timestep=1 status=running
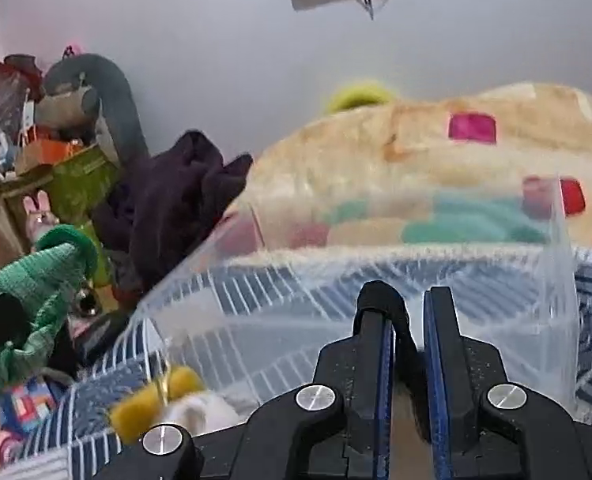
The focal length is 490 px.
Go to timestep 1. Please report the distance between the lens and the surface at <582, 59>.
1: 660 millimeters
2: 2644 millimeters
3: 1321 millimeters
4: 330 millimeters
3
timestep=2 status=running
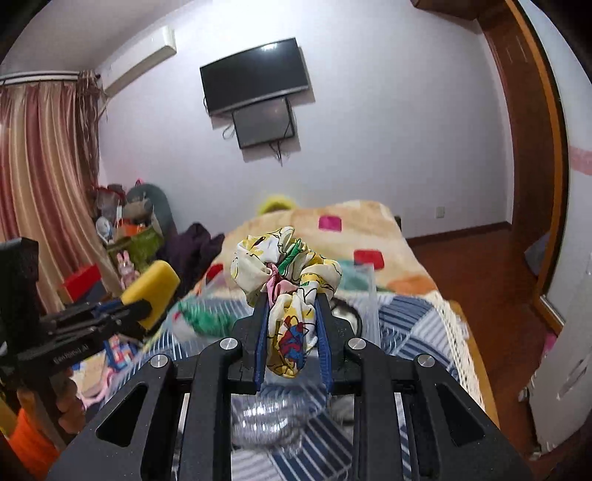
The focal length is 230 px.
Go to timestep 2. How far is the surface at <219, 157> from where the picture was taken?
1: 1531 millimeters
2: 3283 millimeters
1
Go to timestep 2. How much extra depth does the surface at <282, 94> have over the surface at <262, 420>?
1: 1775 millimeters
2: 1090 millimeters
2
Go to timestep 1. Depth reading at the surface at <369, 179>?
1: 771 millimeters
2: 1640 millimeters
1
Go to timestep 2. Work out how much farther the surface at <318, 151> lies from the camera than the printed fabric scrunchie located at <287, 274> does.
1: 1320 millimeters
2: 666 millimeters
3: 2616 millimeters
1
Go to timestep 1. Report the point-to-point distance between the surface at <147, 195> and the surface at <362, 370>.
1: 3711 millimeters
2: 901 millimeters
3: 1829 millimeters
2
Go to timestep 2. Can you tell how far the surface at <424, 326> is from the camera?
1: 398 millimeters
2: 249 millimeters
2
